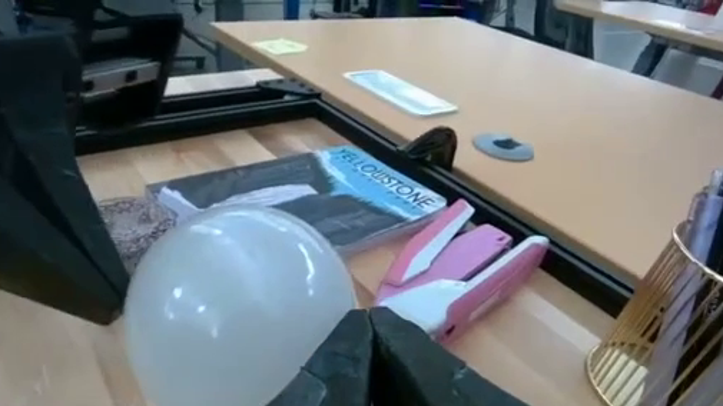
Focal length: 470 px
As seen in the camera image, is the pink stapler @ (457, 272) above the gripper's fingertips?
Yes.
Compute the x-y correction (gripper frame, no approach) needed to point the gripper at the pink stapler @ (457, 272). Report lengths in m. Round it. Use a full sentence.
The gripper should go 0.07 metres to the right and 0.06 metres down.
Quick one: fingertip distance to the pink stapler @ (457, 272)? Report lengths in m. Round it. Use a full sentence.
Distance from the claw tips to the pink stapler @ (457, 272) is estimated at 0.21 metres.
